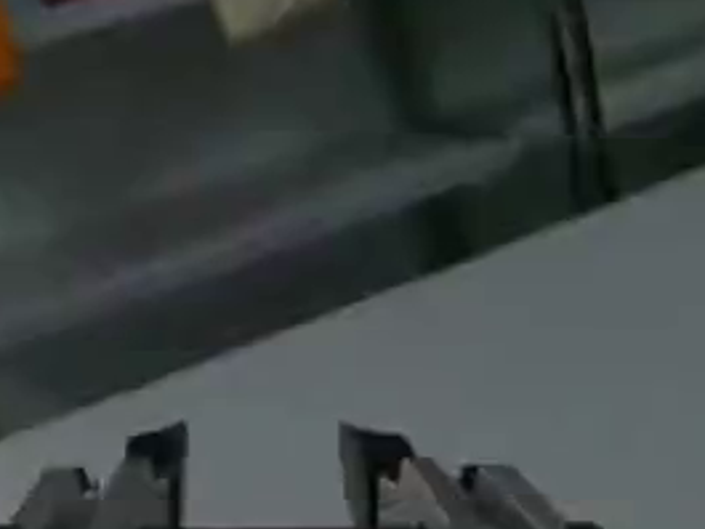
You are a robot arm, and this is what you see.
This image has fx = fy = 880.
How far away from the viewer does the surface at <30, 301> sit?
[a] 1.1 m
[b] 0.5 m
[c] 0.8 m

a

Distance from camera to the surface at <357, 206>: does it exceed 2 m?
[a] Yes
[b] No

b

The surface at <512, 224> or the surface at <275, 237>, farther from camera?
[a] the surface at <512, 224>
[b] the surface at <275, 237>

a

How far does the surface at <637, 501> lie from the point of view of this shot?
[a] 0.4 m
[b] 0.9 m

a

Estimate the camera's range to the surface at <493, 370>.
[a] 0.1 m
[b] 0.5 m
[c] 0.3 m
[d] 0.2 m

b

please estimate depth for the surface at <448, 59>
[a] 1.7 m
[b] 2.8 m

a

